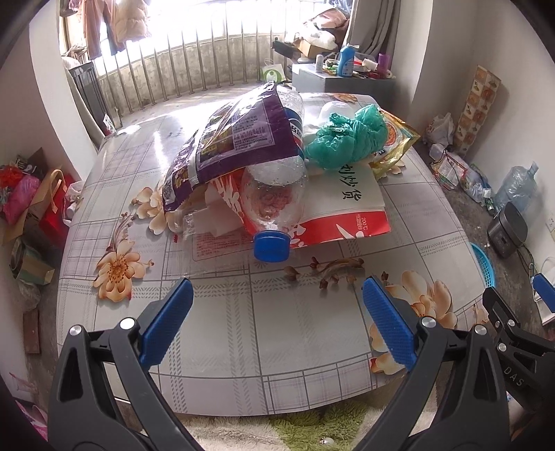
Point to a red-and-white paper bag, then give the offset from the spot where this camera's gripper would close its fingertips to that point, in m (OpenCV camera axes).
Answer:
[347,208], offset (0.066, -0.046, 0.070)

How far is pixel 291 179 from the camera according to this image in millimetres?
237

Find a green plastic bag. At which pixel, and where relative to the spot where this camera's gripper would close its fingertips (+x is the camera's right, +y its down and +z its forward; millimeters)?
(347, 135), offset (69, -120, 65)

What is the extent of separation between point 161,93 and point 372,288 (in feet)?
8.418

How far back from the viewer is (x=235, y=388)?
0.136 meters

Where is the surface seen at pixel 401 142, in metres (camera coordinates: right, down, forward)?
(0.175, -0.112, 0.255)

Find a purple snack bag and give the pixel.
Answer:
(236, 139)

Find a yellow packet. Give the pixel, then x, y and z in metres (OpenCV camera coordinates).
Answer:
[395,139], at (0.171, -0.119, 0.263)

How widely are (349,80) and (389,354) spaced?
46.46 inches

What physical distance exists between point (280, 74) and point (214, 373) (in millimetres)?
2409

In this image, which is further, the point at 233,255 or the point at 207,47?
the point at 207,47

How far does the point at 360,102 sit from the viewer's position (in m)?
0.466

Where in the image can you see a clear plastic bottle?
(274, 201)

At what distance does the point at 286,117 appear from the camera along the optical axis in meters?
0.183

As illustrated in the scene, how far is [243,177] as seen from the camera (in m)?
0.201

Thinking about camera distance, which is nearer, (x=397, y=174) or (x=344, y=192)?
(x=344, y=192)

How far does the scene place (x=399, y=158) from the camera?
0.259 metres

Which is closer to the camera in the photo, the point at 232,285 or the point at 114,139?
the point at 232,285

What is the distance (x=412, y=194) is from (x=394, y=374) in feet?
0.810

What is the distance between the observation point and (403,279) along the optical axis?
0.642 ft

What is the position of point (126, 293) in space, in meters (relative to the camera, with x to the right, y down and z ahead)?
(-0.173, 0.082, 0.185)

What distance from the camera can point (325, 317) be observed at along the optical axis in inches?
6.98

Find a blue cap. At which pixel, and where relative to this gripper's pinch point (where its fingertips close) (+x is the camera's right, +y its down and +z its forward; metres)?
[271, 245], offset (-0.006, -0.014, 0.044)
